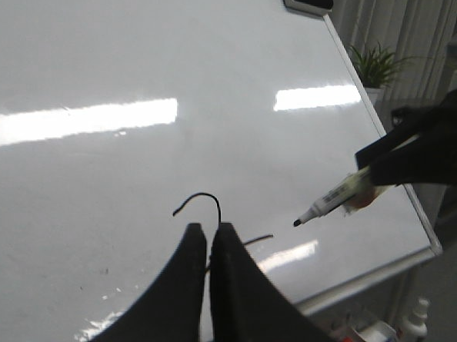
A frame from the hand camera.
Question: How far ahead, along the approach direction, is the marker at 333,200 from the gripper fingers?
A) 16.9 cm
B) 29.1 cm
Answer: A

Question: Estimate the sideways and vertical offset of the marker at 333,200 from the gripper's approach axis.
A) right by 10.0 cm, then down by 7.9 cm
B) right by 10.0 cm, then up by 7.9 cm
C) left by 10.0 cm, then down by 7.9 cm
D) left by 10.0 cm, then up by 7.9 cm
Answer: A

